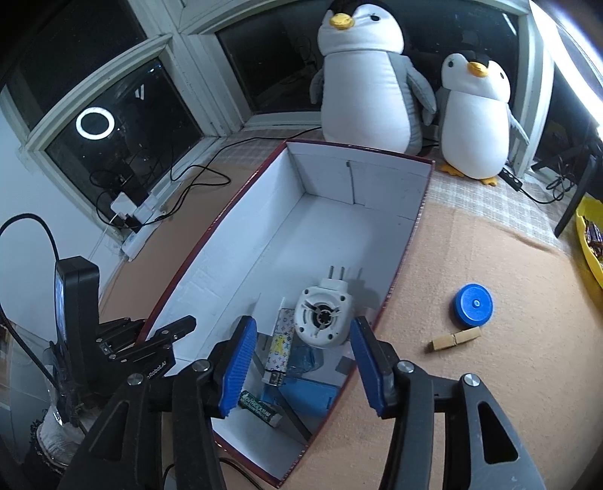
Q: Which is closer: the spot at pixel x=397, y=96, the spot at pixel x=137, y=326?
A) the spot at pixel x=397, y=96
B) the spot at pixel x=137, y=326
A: B
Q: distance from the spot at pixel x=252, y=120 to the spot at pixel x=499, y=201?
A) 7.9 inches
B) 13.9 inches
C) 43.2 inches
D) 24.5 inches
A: D
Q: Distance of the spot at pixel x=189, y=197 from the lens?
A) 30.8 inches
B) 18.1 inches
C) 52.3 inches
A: B
